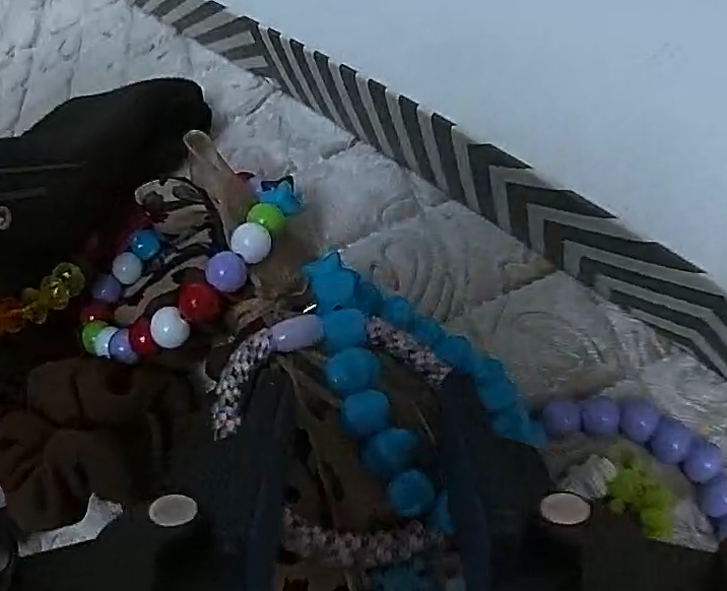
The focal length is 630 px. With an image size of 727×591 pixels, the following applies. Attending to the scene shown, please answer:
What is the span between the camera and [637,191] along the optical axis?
0.163m

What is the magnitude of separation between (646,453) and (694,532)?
0.023 m

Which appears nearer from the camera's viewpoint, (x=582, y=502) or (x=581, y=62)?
(x=582, y=502)

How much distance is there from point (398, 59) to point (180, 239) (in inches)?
3.93

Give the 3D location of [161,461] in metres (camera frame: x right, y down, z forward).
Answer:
(-0.046, 0.039, 0.136)

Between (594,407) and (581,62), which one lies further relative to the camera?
(581,62)

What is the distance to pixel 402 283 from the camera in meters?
0.169

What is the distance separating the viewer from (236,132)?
0.696 feet

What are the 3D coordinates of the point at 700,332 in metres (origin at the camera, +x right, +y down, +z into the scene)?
(0.076, 0.010, 0.127)

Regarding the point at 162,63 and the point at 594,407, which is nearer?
the point at 594,407

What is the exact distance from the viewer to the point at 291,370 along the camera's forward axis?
13.8 cm

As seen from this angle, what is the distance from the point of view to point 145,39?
0.257 meters

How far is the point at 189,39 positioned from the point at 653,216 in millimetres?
201

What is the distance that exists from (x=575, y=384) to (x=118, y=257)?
0.132 metres

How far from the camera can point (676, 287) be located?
0.395 ft

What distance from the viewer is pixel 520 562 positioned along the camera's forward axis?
2.97 inches

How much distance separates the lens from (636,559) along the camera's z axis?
69 millimetres

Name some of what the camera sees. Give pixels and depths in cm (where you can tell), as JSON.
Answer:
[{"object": "brown scrunchie", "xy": [83, 447], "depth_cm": 12.6}, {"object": "woven cord bracelet", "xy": [246, 366]}, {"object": "purple bead bracelet", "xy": [662, 437]}, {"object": "blue bead bracelet", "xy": [378, 406]}, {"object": "striped tray", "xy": [550, 213], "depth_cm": 13.8}]
